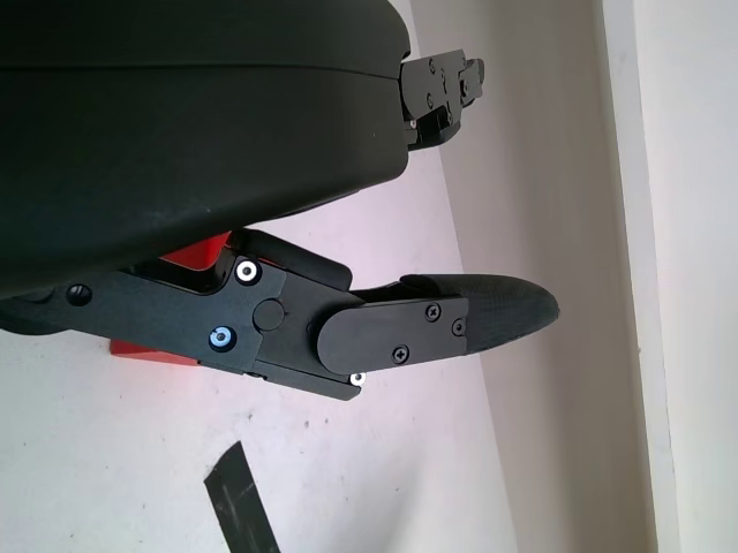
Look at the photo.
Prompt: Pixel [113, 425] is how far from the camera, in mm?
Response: approx. 172 mm

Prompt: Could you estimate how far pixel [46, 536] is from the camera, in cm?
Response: approx. 14.8 cm

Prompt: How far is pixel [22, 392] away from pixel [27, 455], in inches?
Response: approx. 0.8 in

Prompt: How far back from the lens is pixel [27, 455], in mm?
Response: approx. 144 mm

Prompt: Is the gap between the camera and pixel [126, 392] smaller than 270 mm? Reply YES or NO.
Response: YES

